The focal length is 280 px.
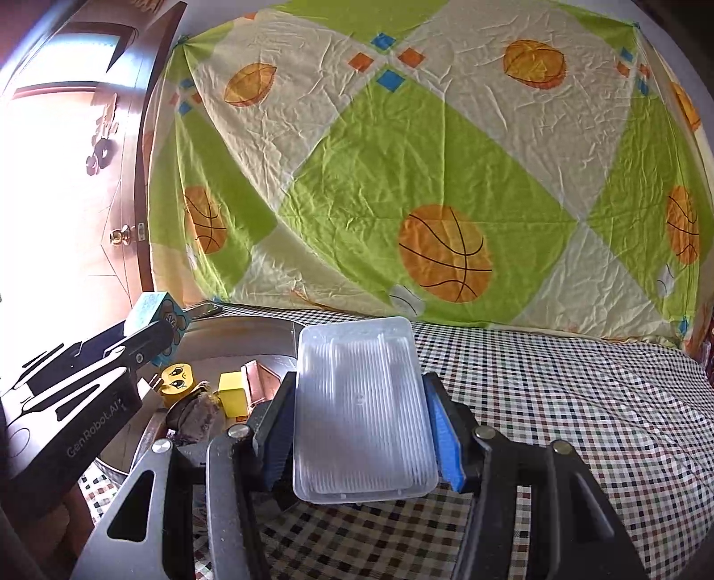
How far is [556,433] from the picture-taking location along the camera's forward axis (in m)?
0.199

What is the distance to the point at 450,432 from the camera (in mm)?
78

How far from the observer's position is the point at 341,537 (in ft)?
0.426

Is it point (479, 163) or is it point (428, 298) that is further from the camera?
point (428, 298)

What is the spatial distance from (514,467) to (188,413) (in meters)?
0.205

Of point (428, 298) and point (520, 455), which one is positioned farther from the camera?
point (428, 298)

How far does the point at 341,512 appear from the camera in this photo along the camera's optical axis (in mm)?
151

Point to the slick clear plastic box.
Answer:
[362, 411]

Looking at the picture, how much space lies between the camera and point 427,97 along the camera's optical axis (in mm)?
338

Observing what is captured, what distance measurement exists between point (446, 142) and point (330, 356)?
39.5 centimetres

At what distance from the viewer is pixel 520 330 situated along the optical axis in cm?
42.6

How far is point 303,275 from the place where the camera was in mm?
524

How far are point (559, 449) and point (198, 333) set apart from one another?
1.259ft

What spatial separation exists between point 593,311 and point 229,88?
862 mm

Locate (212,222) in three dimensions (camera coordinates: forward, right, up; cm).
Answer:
(52.5, -32.9, 18.9)

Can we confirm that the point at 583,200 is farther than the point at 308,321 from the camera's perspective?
No

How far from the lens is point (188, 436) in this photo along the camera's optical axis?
0.159 m

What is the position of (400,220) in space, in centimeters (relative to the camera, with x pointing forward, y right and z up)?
(42.0, 6.4, 13.9)
